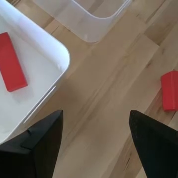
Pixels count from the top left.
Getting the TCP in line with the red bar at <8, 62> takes 13 centimetres left and 1 centimetre up.
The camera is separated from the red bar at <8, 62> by 24 centimetres.
